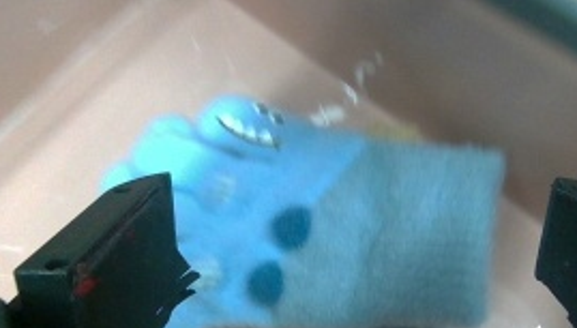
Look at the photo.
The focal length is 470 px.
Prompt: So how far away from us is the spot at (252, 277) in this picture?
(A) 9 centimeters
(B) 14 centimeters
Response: B

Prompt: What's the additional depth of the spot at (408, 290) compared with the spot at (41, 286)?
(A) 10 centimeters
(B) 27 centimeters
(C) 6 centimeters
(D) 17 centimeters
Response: C

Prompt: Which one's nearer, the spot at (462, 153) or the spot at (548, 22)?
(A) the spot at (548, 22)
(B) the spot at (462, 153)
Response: A

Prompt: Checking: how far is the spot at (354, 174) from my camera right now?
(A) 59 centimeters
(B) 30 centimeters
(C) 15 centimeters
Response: C

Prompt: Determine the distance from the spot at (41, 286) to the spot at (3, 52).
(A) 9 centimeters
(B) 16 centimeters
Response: B

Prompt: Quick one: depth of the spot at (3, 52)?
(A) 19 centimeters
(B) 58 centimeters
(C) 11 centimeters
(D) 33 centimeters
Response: A

